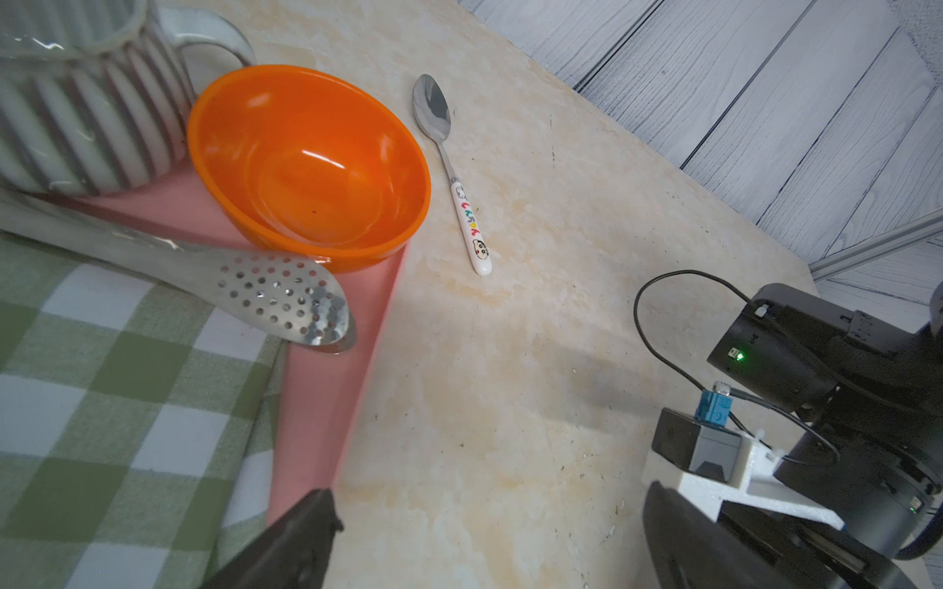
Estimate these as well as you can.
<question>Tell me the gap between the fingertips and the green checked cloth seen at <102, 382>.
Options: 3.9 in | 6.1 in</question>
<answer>6.1 in</answer>
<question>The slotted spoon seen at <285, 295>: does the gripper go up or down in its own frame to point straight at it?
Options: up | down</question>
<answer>up</answer>
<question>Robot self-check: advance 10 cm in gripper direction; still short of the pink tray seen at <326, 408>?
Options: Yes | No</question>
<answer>No</answer>
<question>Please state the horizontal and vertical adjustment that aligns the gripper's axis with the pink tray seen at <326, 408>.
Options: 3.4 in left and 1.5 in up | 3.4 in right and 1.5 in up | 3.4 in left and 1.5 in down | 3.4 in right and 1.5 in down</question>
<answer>3.4 in left and 1.5 in down</answer>
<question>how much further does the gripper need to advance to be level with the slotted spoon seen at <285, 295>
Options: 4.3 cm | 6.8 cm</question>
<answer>6.8 cm</answer>
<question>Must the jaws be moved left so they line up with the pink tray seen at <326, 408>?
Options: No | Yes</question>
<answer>Yes</answer>
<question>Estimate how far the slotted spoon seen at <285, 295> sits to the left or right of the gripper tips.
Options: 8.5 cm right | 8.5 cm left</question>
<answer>8.5 cm left</answer>
